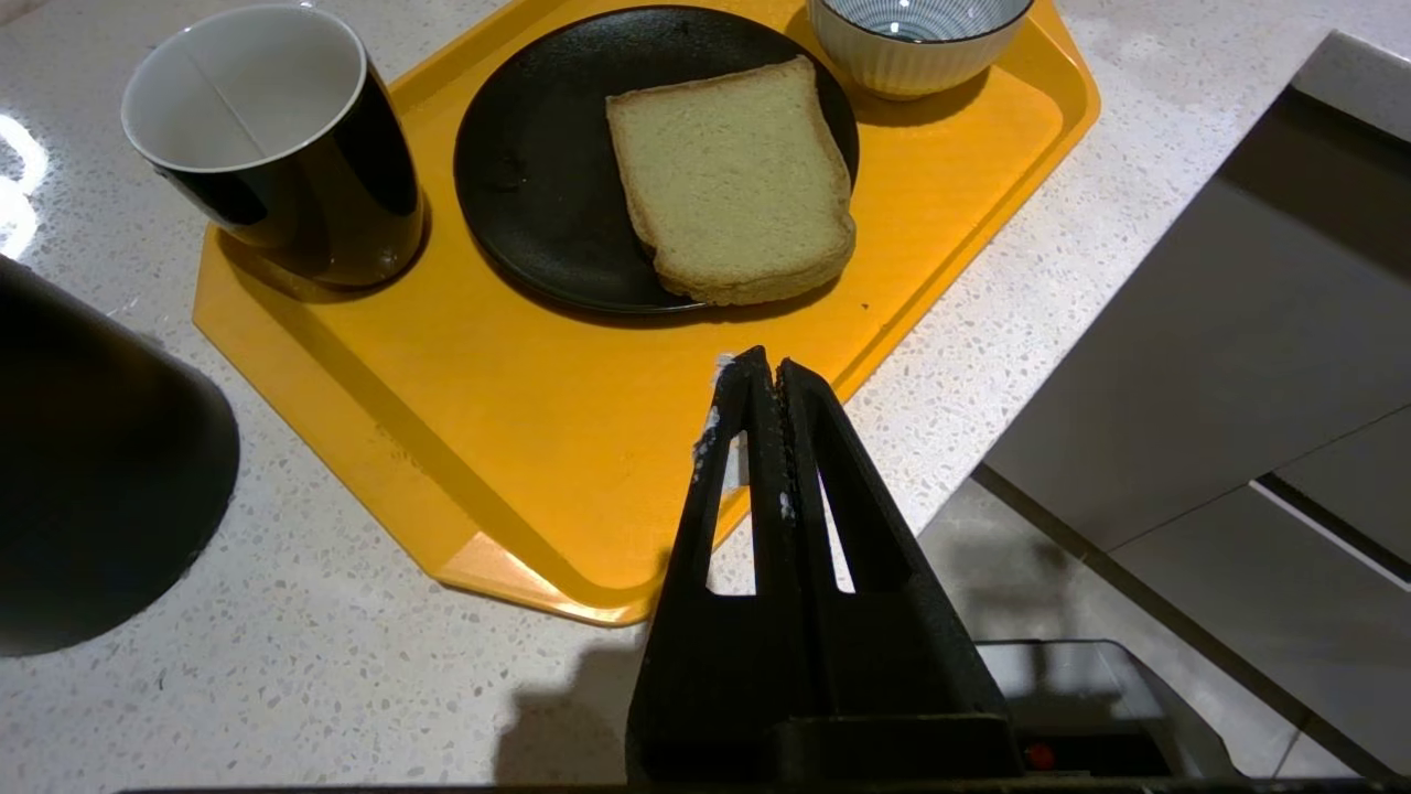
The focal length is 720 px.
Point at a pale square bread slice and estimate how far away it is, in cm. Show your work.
Location: (732, 169)
Endpoints: (630, 212), (844, 165)
Apparent size = √((844 - 630)² + (212 - 165)²) = 219 px
Actual size ≈ 10.1 cm
Distance = focal length × actual size / apparent size = 720 × 10.1 / 219 = 33.2 cm
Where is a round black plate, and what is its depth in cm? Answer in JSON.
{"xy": [536, 163], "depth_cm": 36.7}
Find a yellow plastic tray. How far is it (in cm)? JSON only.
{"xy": [502, 415], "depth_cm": 31.8}
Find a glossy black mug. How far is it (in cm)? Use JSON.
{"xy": [261, 125], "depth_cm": 31.5}
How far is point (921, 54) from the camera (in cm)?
33.6
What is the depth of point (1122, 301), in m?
0.70
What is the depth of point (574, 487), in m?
0.30
